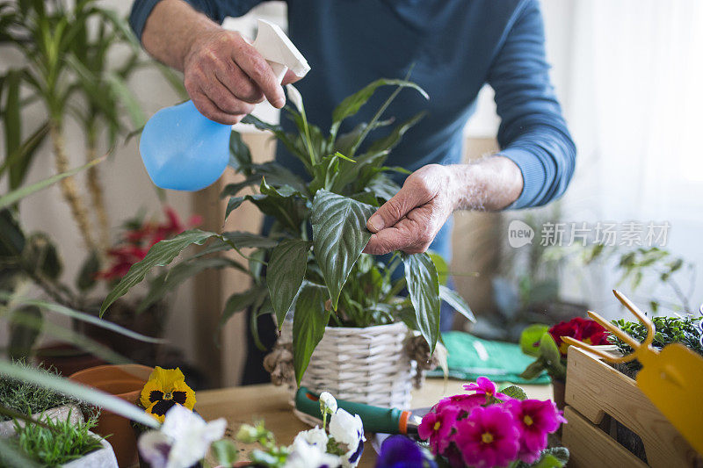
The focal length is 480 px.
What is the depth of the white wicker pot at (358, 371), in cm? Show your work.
Opposite edges: (303, 374), (415, 374)
Physical size ≈ 15.1 cm
Size in pixels = 415 − 303 = 112 px
Depth = focal length × physical size / size in pixels = 480 × 15.1 / 112 = 64.7 cm
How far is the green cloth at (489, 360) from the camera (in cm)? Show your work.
Opposite edges: (447, 367), (548, 375)
Physical size ≈ 19.7 cm
Size in pixels = √((548 − 447)² + (375 − 367)²) = 101 px
Depth = focal length × physical size / size in pixels = 480 × 19.7 / 101 = 93.6 cm
